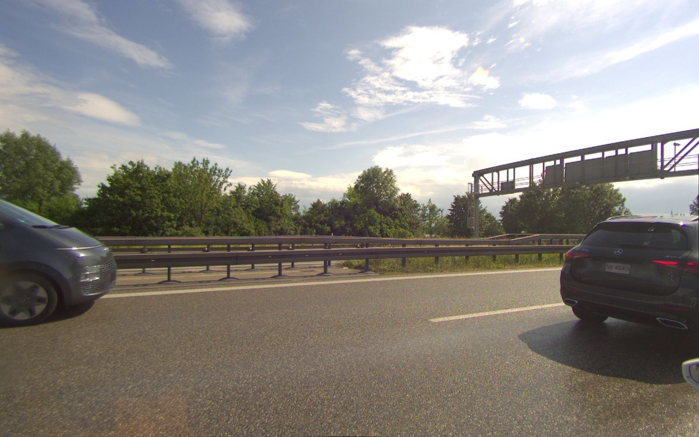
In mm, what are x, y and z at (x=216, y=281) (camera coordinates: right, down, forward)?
(-3179, 1353, 8409)

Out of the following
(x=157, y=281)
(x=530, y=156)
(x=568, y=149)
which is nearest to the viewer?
(x=157, y=281)

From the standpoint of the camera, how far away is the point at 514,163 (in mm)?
37263

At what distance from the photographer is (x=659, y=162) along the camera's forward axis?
25.5 metres

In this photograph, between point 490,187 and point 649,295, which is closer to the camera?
point 649,295

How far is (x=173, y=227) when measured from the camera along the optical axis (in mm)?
30390

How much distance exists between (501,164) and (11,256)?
128 ft

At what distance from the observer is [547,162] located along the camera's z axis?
1343 inches

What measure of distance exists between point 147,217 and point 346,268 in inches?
954

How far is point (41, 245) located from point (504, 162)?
38.7m

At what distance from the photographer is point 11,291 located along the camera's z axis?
15.7 feet

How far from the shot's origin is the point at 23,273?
487 cm

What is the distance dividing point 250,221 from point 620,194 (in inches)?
2062

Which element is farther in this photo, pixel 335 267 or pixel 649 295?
pixel 335 267

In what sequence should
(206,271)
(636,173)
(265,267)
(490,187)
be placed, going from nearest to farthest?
(206,271) → (265,267) → (636,173) → (490,187)

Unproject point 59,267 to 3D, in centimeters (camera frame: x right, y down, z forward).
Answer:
(-430, 66, 527)

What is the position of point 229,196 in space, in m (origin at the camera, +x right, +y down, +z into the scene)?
(-11.68, -2.26, 34.04)

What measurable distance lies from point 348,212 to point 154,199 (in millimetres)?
18610

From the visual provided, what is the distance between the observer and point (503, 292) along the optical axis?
7.68 metres

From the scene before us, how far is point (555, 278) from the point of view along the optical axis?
4891mm

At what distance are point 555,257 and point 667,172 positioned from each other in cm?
2809

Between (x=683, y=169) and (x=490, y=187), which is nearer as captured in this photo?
(x=683, y=169)

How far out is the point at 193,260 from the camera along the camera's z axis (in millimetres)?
8393
